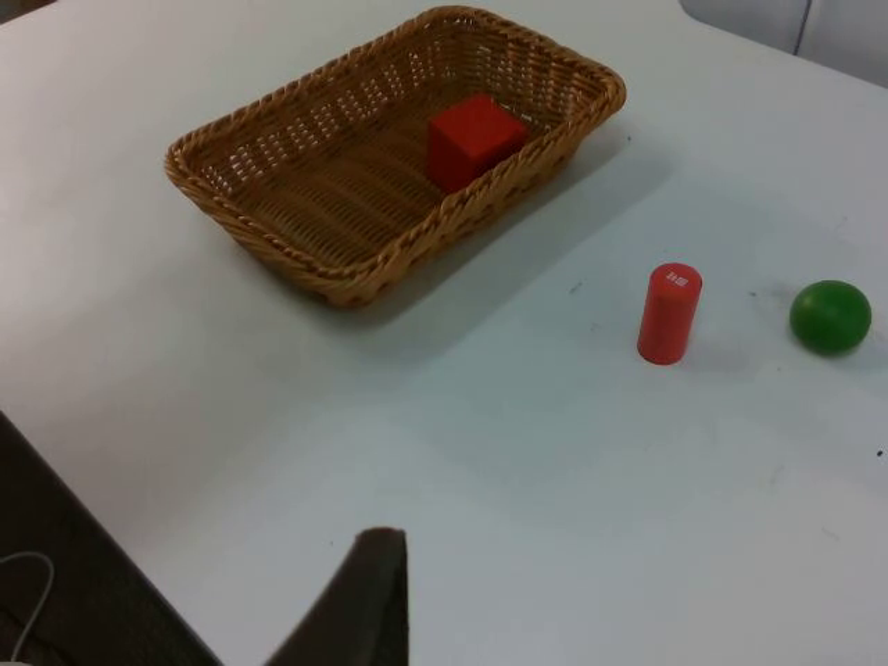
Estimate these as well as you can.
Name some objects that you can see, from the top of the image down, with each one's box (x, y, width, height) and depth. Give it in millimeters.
brown wicker basket: [166, 7, 460, 300], 639 mm
red cube: [427, 94, 102, 99], 574 mm
red cylinder: [638, 264, 64, 101], 474 mm
green ball: [789, 280, 82, 75], 497 mm

